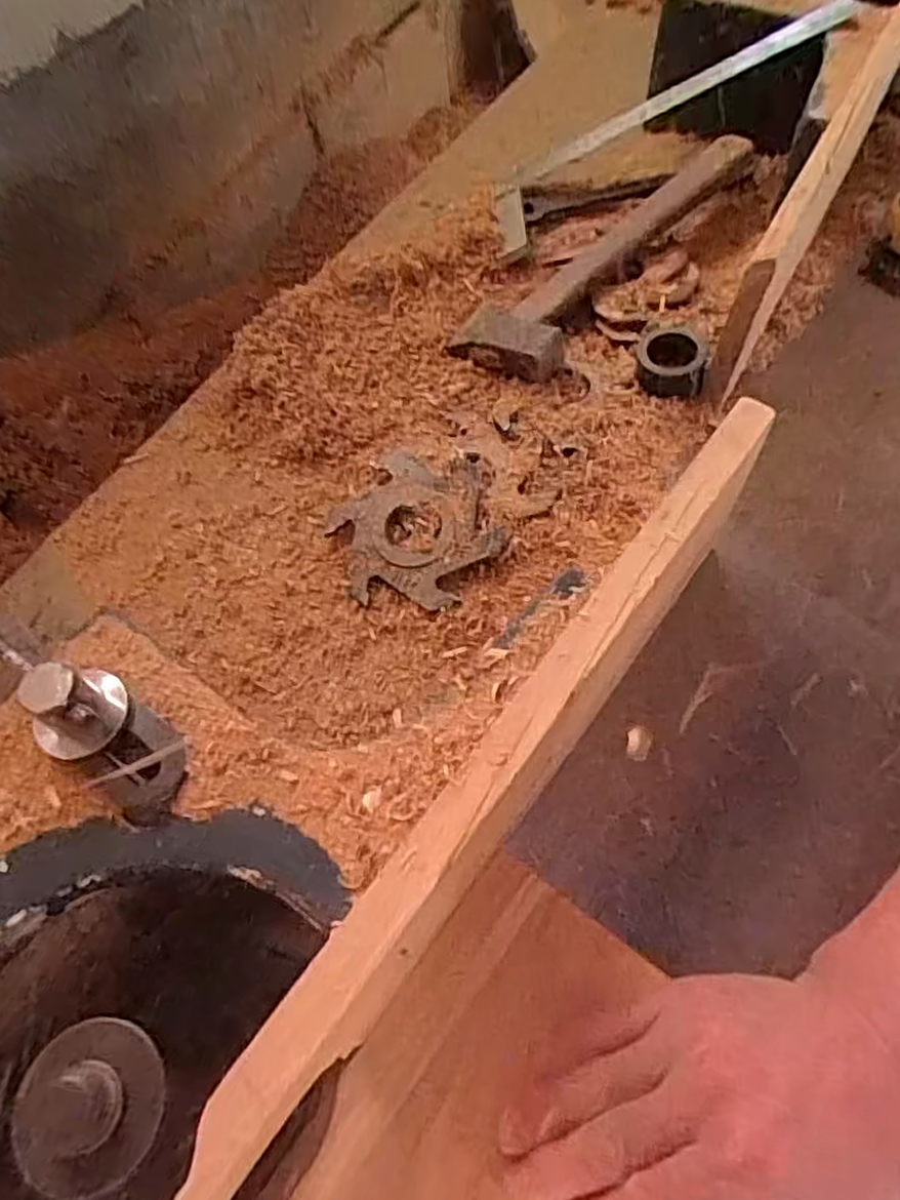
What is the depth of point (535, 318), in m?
0.54
